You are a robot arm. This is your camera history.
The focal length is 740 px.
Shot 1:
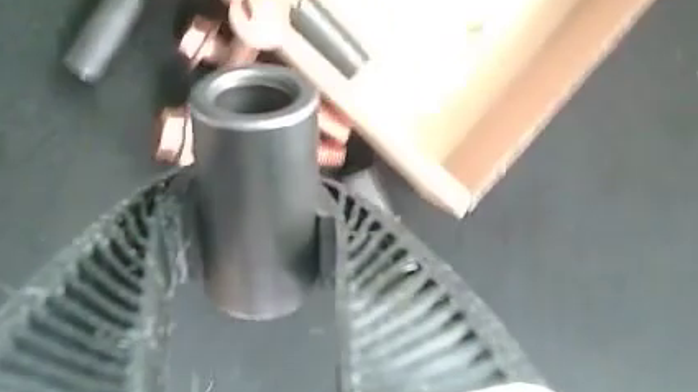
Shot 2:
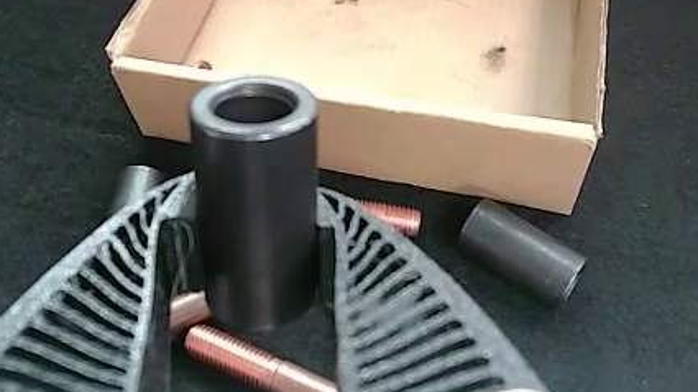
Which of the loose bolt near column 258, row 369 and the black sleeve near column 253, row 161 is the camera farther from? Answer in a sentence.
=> Between the loose bolt near column 258, row 369 and the black sleeve near column 253, row 161, the more distant from the lens is the loose bolt.
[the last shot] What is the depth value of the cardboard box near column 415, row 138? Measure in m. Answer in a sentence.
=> The photo places the cardboard box near column 415, row 138 at a depth of 0.268 m.
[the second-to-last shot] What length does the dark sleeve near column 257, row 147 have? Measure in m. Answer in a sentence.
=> From one end to the other, the dark sleeve near column 257, row 147 is roughly 0.043 m.
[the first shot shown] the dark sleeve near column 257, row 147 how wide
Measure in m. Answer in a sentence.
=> The estimated width of the dark sleeve near column 257, row 147 is 0.020 m.
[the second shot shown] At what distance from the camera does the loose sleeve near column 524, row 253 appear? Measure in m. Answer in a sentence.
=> From the lens, the loose sleeve near column 524, row 253 is about 0.241 m away.
